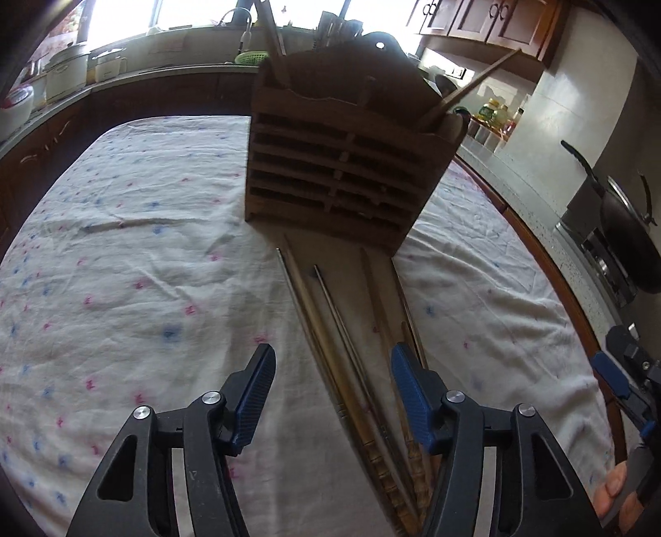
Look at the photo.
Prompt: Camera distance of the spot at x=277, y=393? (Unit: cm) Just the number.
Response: 14.1

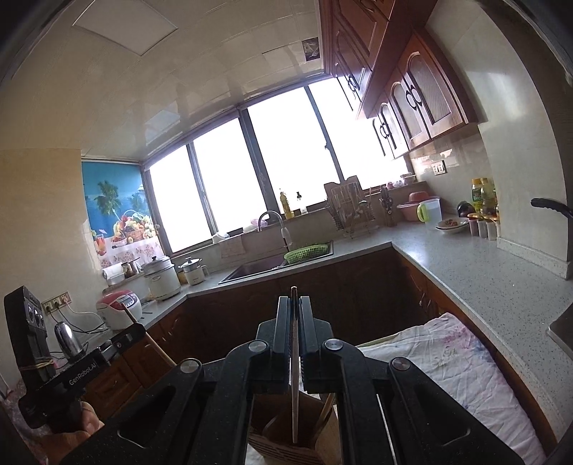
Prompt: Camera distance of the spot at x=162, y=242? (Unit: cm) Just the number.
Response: 203.0

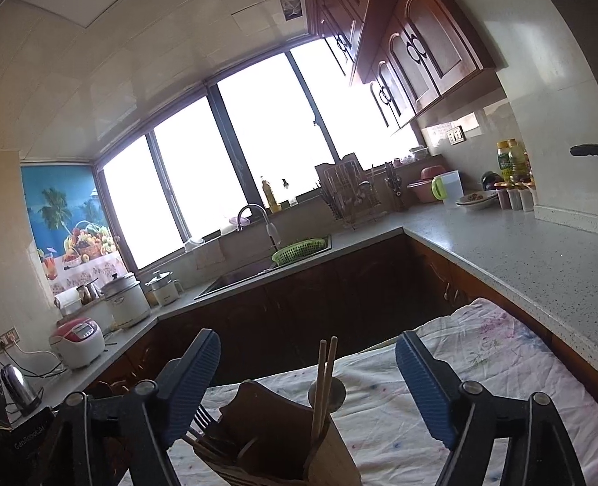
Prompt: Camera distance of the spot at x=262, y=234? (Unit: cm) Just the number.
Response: 170.3

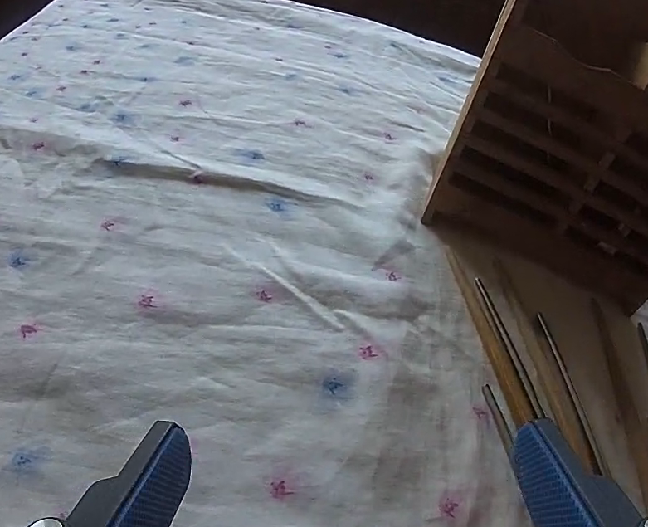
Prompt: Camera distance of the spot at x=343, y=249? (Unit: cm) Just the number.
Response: 25.5

